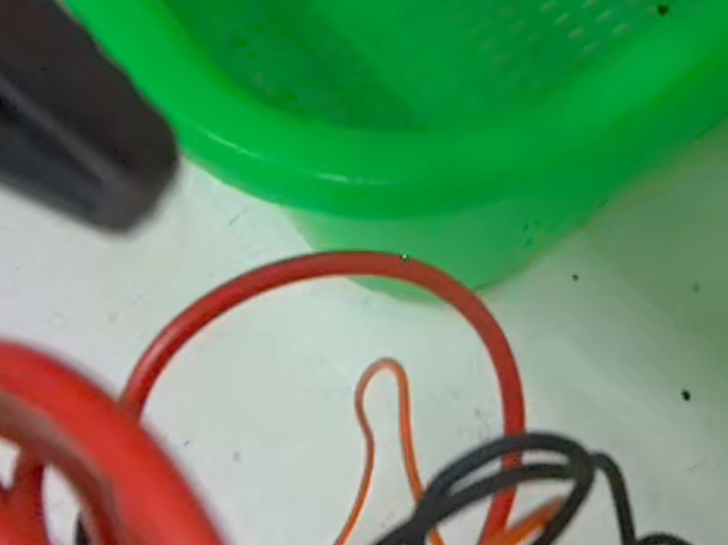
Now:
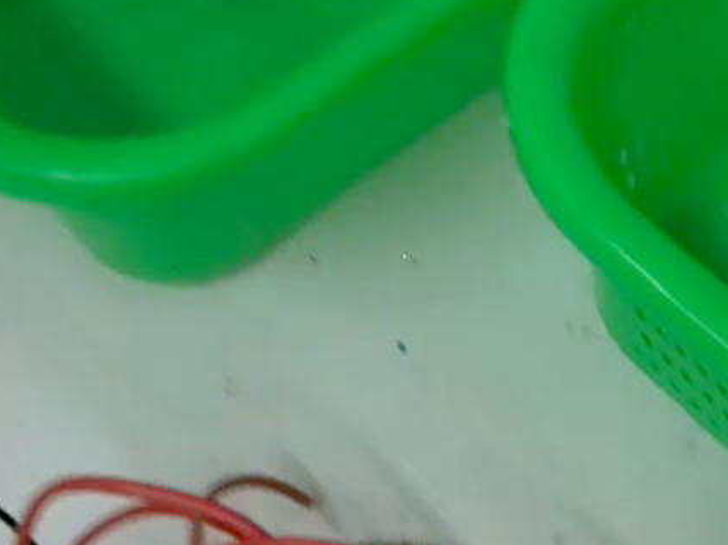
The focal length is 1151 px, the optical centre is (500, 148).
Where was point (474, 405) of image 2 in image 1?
out of view
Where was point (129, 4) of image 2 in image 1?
out of view
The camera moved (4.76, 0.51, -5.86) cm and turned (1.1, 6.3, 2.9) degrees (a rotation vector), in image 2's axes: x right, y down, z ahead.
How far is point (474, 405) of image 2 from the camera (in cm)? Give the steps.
Match in image 1: out of view, so can't triangulate
Estimated depth ≈ 33.4 cm
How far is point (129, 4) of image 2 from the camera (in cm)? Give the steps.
Match in image 1: out of view, so can't triangulate
Estimated depth ≈ 41.6 cm
